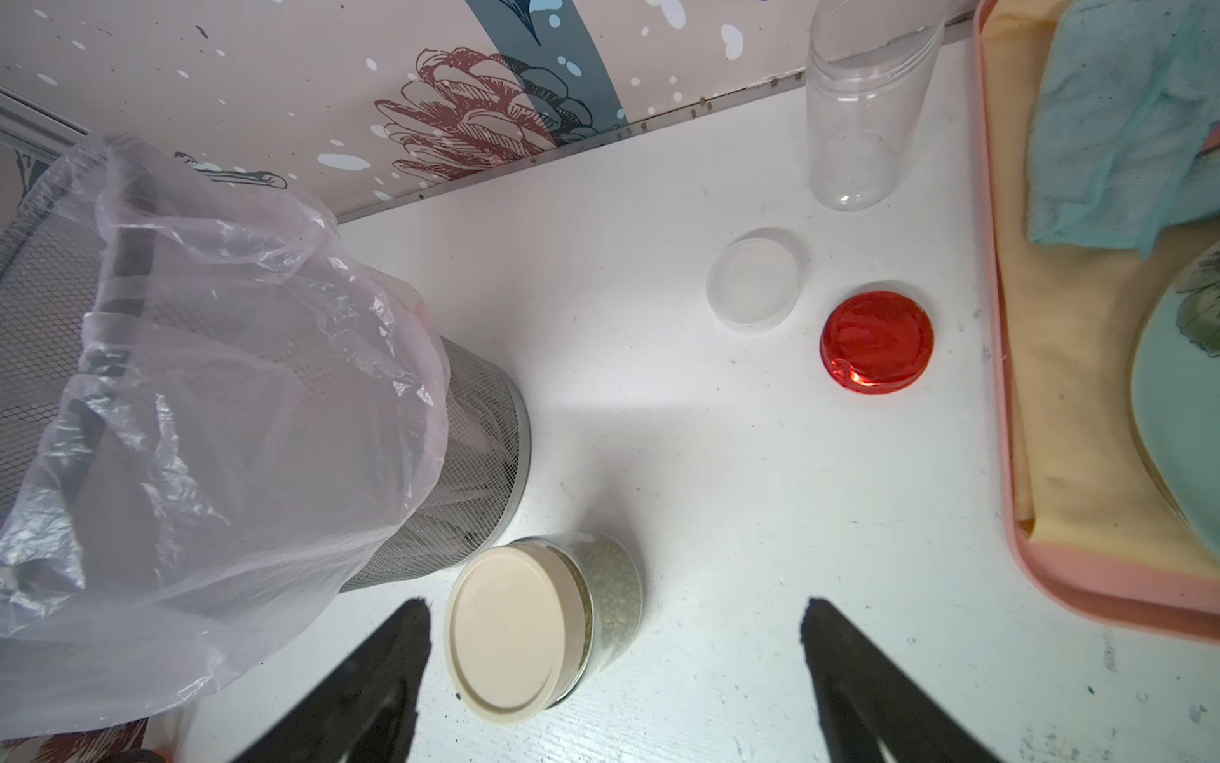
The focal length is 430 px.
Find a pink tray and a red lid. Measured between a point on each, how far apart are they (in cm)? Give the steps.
Pink tray: at (1107, 589), depth ≈ 21.6 cm
Red lid: at (879, 329), depth ≈ 27.9 cm
Gap across the image ≈ 15.0 cm
Depth gap = 27.9 - 21.6 = 6.3 cm
Total distance = √(gap across the image² + depth gap²) = √(15.0² + 6.3²) = 16.3 cm
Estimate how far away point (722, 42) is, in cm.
36.9
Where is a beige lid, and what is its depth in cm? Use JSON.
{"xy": [515, 618], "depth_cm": 22.6}
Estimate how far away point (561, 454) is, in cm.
36.9
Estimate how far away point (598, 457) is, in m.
0.35
